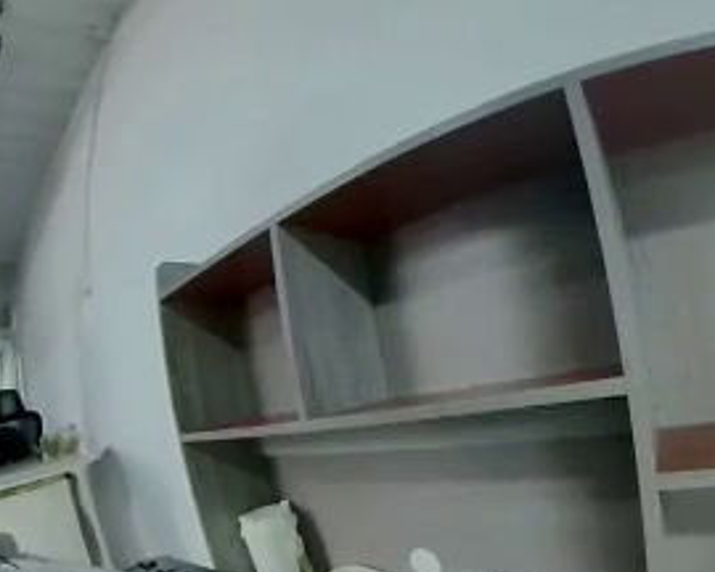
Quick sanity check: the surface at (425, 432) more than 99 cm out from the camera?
No

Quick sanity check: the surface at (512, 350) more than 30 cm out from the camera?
Yes

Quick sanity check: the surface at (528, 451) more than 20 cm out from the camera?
Yes

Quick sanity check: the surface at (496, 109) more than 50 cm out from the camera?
No

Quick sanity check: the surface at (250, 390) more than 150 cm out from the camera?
No

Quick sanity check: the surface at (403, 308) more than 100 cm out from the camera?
No

